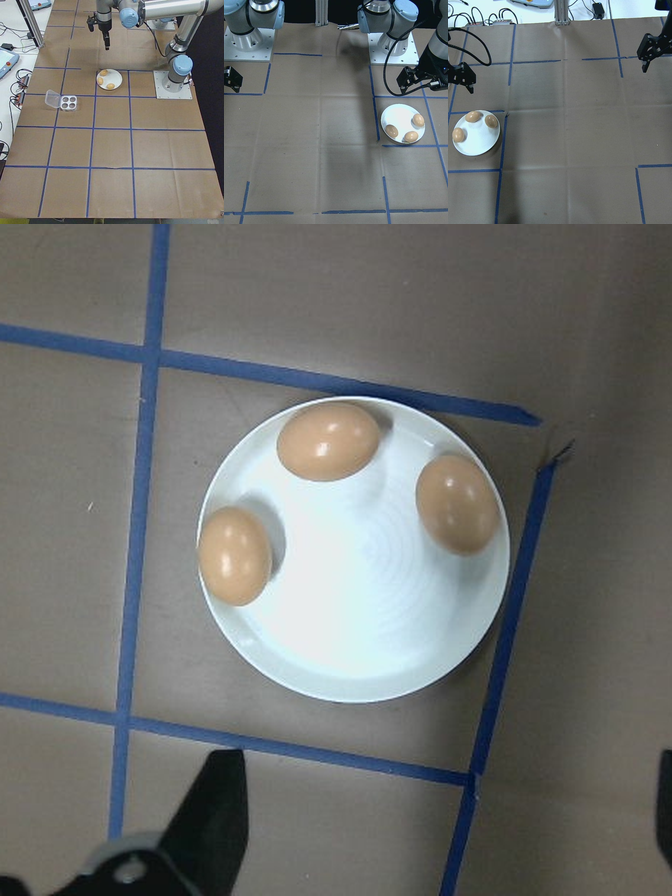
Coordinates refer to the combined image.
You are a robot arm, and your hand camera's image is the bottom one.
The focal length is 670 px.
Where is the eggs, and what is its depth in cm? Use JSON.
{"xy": [329, 440], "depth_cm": 35.8}
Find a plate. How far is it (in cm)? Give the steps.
Pixel: (362, 622)
Edge pixels: (336, 398), (374, 700)
Size in pixels = sqrt((374 - 336)**2 + (700 - 398)**2) = 304 px
Actual size ~ 18.5 cm
Depth = focal length * actual size / size in pixels = 670 * 18.5 / 304 = 40.8 cm
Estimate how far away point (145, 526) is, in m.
0.41
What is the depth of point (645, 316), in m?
0.37
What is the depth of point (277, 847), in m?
0.46
